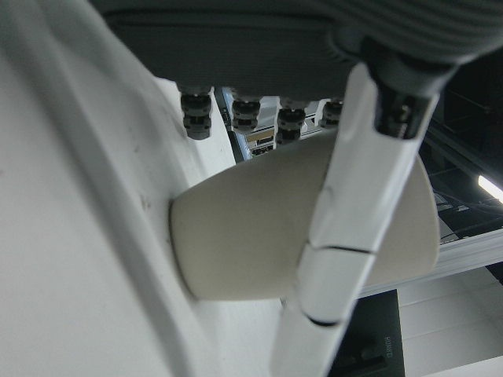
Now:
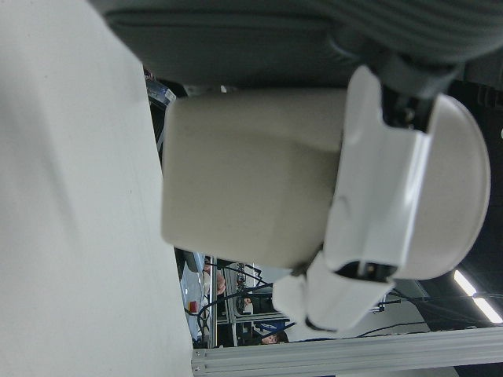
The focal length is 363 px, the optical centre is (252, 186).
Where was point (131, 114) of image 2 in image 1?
hidden
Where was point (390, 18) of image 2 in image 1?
on the gripper
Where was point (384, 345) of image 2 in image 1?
[452, 250]
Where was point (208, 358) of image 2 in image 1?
hidden
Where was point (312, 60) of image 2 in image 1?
on the gripper
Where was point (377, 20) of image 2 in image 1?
on the gripper
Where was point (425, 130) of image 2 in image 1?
on the gripper
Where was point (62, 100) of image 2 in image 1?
hidden
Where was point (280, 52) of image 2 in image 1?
on the gripper
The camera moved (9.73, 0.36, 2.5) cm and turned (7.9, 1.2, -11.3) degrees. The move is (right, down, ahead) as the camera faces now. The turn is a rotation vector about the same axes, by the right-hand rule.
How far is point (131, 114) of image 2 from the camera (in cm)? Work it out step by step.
Match in image 1: hidden, so can't triangulate
Estimated depth ~ 44.8 cm
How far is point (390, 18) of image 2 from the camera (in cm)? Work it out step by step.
Match in image 1: it moves with the camera, so can't triangulate
Estimated depth ~ 5.8 cm
